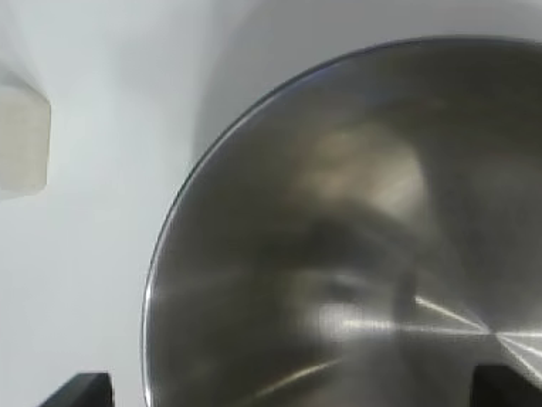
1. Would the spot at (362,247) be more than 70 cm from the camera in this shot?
no
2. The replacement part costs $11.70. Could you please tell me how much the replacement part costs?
$11.70
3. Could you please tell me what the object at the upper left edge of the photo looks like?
A pale, off-white block-like object
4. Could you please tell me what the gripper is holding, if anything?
It doesn't appear to be holding anything
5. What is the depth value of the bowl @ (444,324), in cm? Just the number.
28.6
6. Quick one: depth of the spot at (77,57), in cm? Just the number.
34.3
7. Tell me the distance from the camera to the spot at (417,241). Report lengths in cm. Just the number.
28.7
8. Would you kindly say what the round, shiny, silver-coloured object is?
It appears to be a metal bowl.
